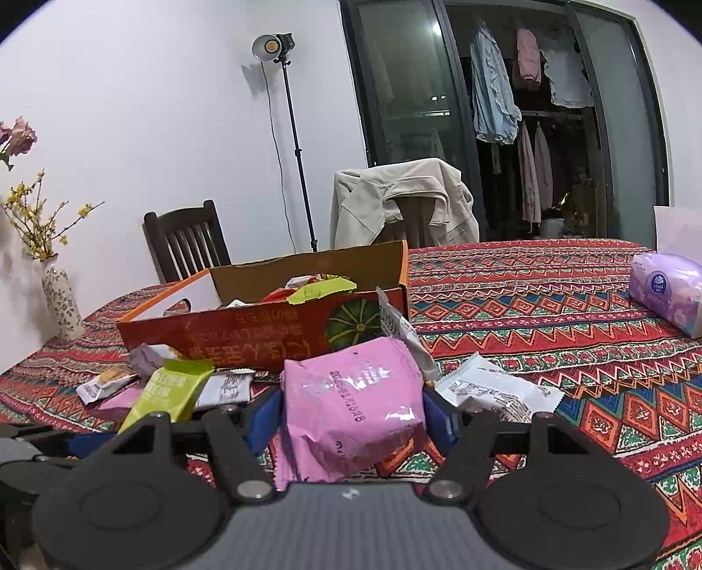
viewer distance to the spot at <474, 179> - 177.7 centimeters
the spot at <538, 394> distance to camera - 20.2 centimeters
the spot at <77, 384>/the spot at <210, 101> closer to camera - The spot at <77, 384>
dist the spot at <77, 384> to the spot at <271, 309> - 33.4 centimeters
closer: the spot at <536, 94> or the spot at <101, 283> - The spot at <101, 283>
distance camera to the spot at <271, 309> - 26.3 centimeters
